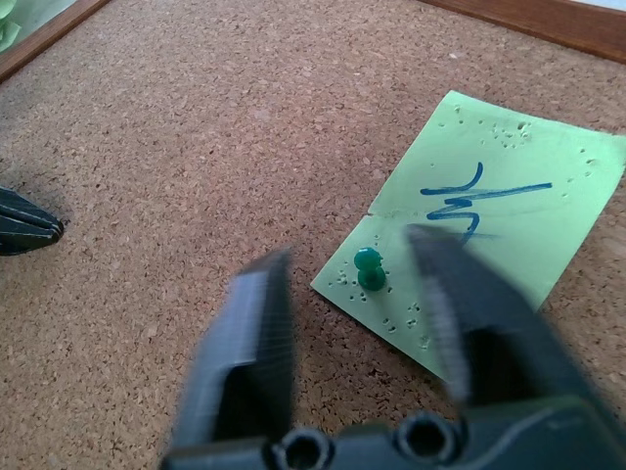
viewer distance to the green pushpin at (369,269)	10.4 centimetres
